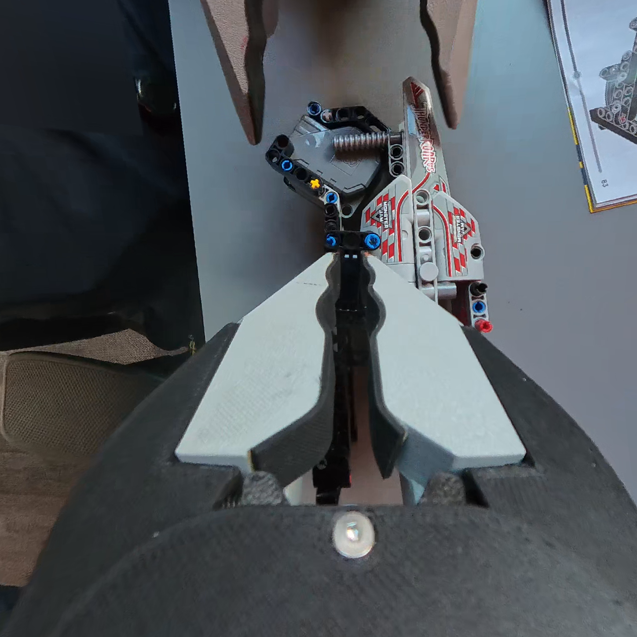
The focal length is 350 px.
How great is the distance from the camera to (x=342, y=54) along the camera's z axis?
20.6 cm

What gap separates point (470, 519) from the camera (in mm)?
52

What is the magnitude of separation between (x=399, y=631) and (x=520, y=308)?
0.593 ft

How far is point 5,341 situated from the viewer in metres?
0.430

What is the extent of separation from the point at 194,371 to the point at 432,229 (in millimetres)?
107

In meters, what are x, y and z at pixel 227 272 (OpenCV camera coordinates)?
(-0.062, -0.033, 0.251)

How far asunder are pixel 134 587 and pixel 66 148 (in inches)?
10.69

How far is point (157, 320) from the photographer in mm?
389

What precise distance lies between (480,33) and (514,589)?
9.56 inches

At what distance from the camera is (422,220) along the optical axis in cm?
14.4

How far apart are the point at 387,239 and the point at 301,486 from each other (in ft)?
0.571

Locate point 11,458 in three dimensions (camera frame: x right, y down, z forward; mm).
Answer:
(-1107, 496, 1456)

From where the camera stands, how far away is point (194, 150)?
0.250m

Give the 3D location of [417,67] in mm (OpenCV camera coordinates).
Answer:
(58, -148, 191)

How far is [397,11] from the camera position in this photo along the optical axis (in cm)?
19.1

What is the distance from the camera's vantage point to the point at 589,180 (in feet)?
0.548

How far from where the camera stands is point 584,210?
0.170 m

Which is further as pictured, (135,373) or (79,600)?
(135,373)

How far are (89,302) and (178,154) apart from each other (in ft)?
0.467

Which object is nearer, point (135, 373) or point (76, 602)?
point (76, 602)
